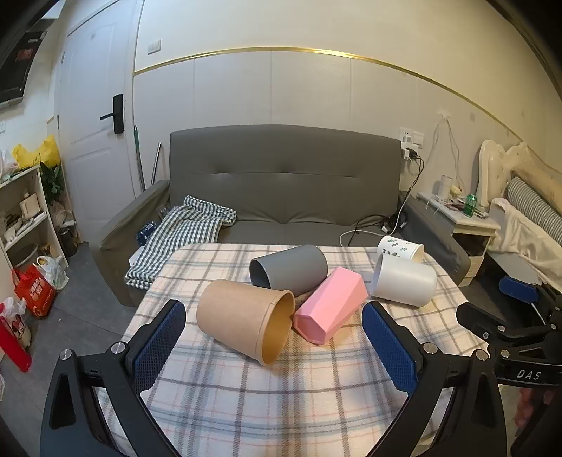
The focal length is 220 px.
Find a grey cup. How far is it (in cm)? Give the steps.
Pixel: (299, 269)
Endpoints: (283, 250), (295, 296)
Span in pixels = √((295 − 283)² + (296 − 250)²) = 48 px
Physical span ≈ 6.5 cm
Depth = focal length × physical span ÷ span in pixels = 220 × 6.5 ÷ 48 = 29.8 cm
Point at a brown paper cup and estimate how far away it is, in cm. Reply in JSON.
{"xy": [250, 319], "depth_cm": 19.1}
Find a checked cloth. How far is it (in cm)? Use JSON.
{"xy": [328, 400], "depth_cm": 17.8}
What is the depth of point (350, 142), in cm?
86.8
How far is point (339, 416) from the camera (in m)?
0.160
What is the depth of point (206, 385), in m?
0.191
